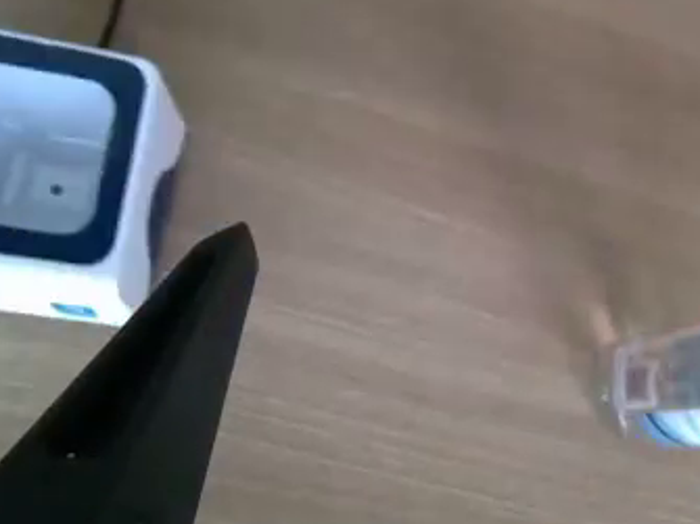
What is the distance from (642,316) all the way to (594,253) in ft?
0.15

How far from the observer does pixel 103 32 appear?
1.205 ft

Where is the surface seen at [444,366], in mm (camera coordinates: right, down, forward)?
(48, 53, 343)

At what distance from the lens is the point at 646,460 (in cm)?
34.6

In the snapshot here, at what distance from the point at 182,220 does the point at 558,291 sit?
197 mm

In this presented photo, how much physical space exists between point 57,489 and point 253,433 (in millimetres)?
263

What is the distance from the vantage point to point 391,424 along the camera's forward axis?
0.34 m

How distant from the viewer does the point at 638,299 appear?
36.3 cm

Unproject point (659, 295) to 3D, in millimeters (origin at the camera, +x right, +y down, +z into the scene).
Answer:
(175, 19, 364)

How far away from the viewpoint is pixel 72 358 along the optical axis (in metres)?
0.34

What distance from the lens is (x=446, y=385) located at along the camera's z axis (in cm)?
34.2

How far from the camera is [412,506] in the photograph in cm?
32.7

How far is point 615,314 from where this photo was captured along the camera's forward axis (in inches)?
14.20

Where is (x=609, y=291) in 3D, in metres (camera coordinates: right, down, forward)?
(0.144, 0.016, 0.361)

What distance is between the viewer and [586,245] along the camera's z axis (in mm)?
362
